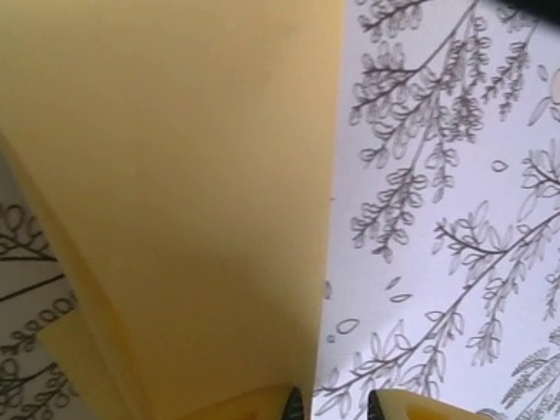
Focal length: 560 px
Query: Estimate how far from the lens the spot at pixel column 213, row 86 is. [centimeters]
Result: approximately 7.4 centimeters
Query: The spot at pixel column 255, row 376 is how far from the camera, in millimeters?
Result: approximately 89 millimeters
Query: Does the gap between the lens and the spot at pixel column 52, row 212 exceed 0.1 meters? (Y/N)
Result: N
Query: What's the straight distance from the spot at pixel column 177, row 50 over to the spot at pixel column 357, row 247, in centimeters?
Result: approximately 4.7 centimeters
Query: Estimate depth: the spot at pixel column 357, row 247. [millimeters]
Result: approximately 99 millimeters
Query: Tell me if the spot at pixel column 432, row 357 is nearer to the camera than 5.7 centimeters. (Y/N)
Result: N
